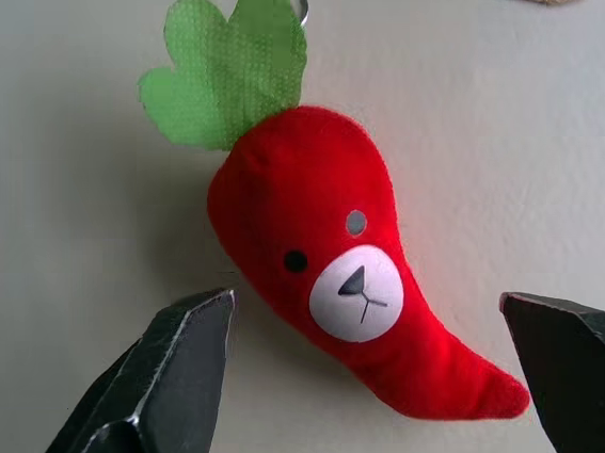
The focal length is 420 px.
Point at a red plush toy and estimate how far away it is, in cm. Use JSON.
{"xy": [302, 207], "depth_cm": 11.3}
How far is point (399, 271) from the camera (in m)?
0.13
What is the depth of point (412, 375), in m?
0.13
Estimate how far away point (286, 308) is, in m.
0.12
